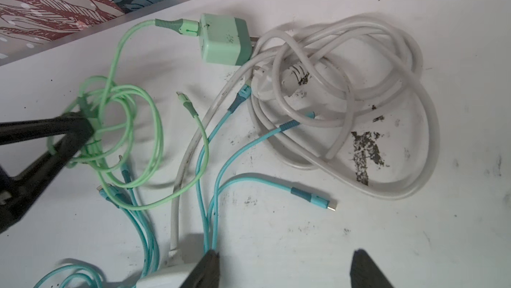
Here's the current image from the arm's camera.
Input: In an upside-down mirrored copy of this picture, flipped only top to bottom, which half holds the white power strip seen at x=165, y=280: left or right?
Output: left
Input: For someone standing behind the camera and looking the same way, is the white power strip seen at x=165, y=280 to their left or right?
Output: left
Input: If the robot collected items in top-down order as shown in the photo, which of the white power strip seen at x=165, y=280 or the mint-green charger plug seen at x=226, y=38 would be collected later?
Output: the white power strip
